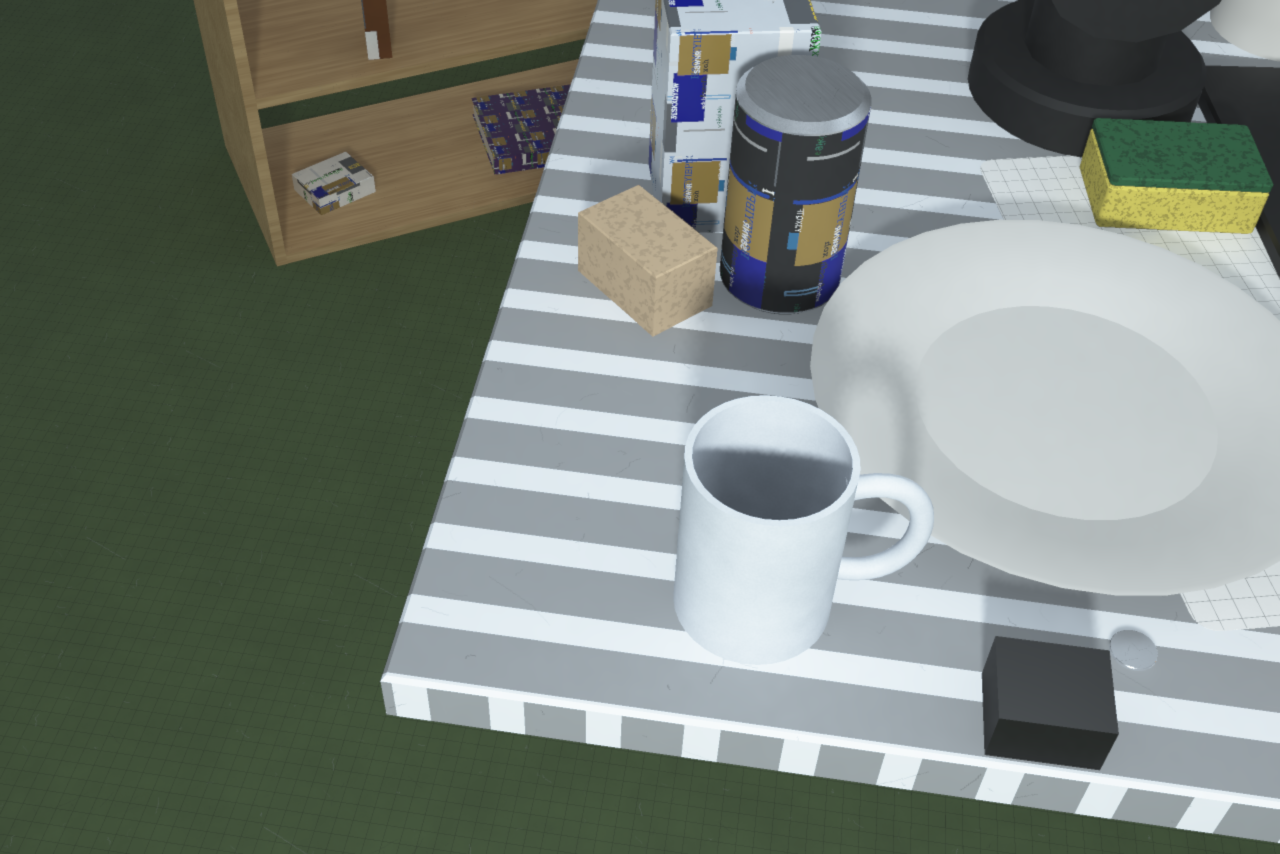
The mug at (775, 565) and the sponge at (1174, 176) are 39.3 cm apart.
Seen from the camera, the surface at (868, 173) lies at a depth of 84.9 cm.
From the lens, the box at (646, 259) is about 72.4 cm away.
